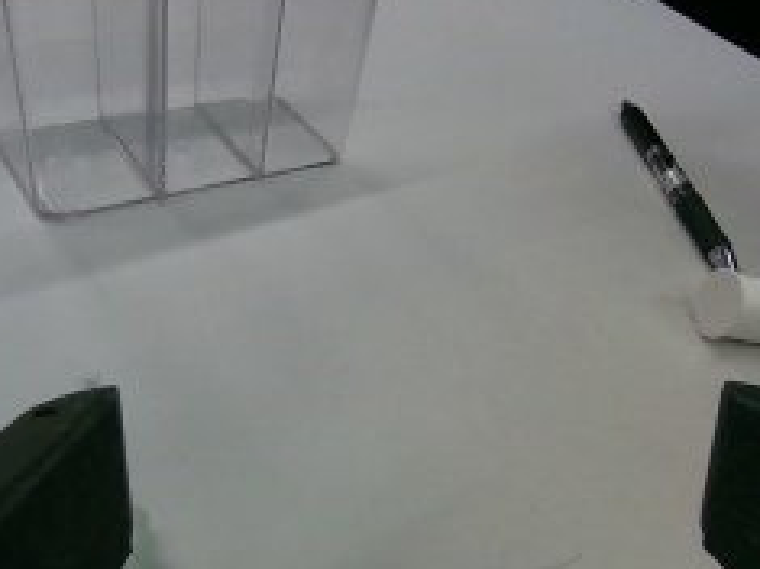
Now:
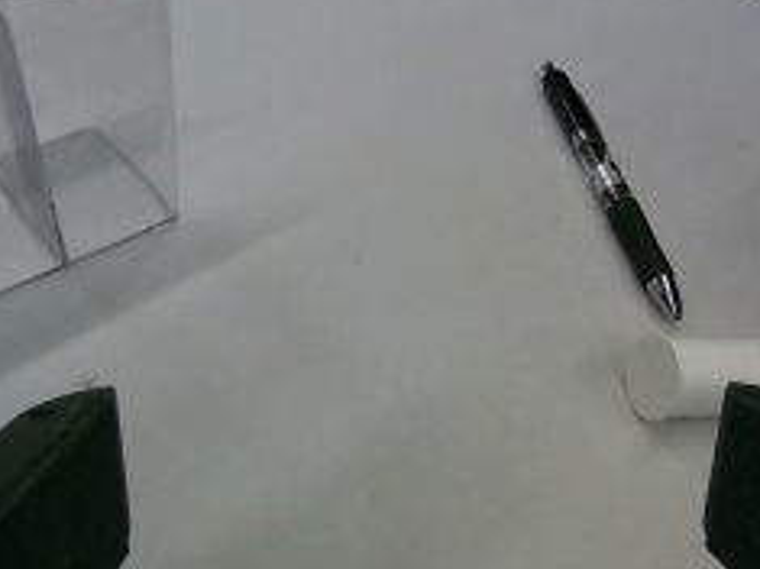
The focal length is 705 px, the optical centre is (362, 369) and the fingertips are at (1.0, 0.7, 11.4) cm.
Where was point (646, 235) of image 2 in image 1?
[708, 218]
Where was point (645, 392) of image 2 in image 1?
[710, 319]
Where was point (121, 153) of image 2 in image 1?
[299, 117]
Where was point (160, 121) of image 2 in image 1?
[341, 97]
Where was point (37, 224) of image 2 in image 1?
[241, 148]
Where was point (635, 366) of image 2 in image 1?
[701, 303]
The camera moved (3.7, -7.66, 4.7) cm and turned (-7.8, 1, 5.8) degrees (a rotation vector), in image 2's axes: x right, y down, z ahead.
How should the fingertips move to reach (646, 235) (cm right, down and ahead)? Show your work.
Same point in image 1: (708, 218)
Lens distortion: small
Corrected for the turn = (708, 218) rotated by (7.8, -1, -5.8) degrees = (685, 80)
Shift in y = 80 - 235 = -155 px
Pixels from centre = 80 - 369 = -289 px
Depth = (focal length * move down - pixels from centre * move ahead) / shift = (705 * (-7.66) - (-289) * 4.7) / (-155) = (-5400.3 - (-1358.3)) / (-155) = -4042 / (-155) = 26.1 cm
Right of the camera = (x - centre x) * depth / focal length = (646 - 362) * 26.1 / 705 = 10.5 cm
Down from the camera = (y - centre y) * depth / focal length = (235 - 369) * 26.1 / 705 = -5.0 cm
Offset = (right, down, depth) - fingertips = (10.5, -5.0, 26.1) - (1.0, 0.7, 11.4) = (9.5, -5.7, 14.7) cm
Between the fingers? no
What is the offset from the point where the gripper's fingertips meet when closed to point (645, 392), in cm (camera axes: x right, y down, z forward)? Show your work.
Same point in image 1: (710, 319)
Lens distortion: small
Corrected for the turn = (710, 319) rotated by (7.8, -1, -5.8) degrees = (691, 187)
Shift in y = 187 - 392 = -205 px
Pixels from centre = 187 - 369 = -182 px
Depth = (focal length * move down - pixels from centre * move ahead) / shift = (705 * (-7.66) - (-182) * 4.7) / (-205) = (-5400.3 - (-855.4)) / (-205) = -4544.9 / (-205) = 22.2 cm
Right of the camera = (x - centre x) * depth / focal length = (645 - 362) * 22.2 / 705 = 8.9 cm
Down from the camera = (y - centre y) * depth / focal length = (392 - 369) * 22.2 / 705 = 0.7 cm
Offset = (right, down, depth) - fingertips = (8.9, 0.7, 22.2) - (1.0, 0.7, 11.4) = (7.9, 0.0, 10.8) cm
Between the fingers? no
